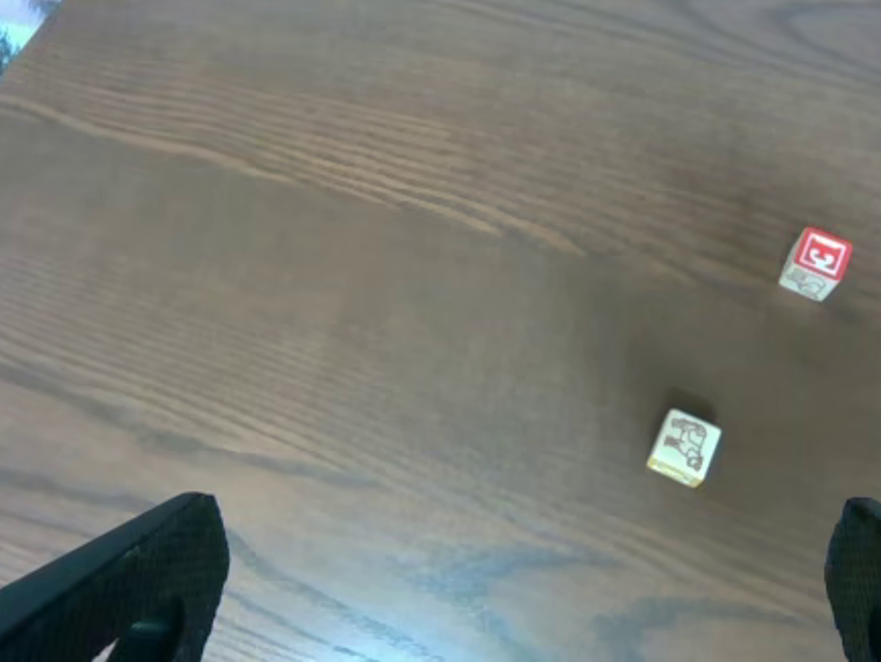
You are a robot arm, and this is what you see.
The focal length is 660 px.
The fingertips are 29.7 centimetres off the tabletop.
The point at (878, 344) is 0.0 centimetres above the tabletop.
